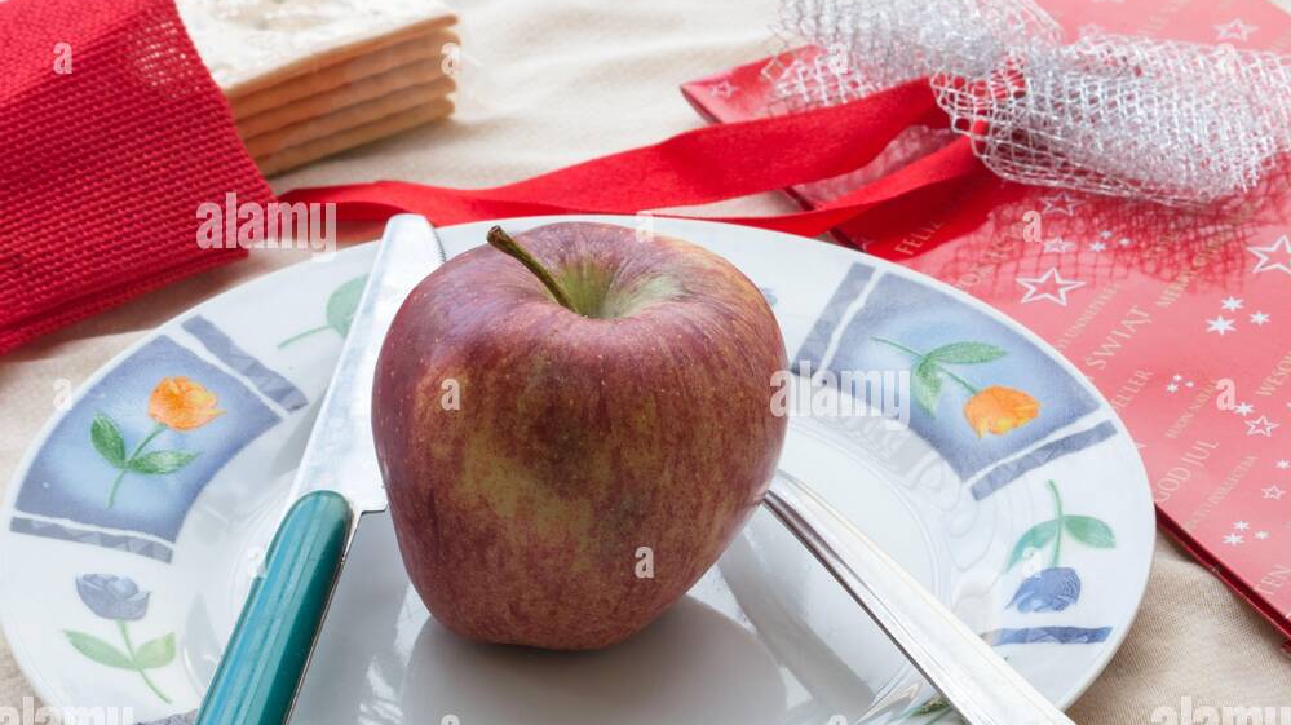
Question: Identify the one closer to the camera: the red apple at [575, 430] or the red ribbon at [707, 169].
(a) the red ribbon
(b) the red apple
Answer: b

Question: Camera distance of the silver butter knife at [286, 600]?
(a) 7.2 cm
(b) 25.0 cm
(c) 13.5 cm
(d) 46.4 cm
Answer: d

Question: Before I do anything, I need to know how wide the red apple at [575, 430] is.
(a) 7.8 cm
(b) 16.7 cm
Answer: a

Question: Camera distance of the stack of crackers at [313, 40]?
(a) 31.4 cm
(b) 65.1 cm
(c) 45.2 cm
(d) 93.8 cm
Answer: b

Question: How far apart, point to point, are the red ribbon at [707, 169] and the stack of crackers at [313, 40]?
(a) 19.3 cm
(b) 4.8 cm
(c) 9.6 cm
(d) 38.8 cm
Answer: c

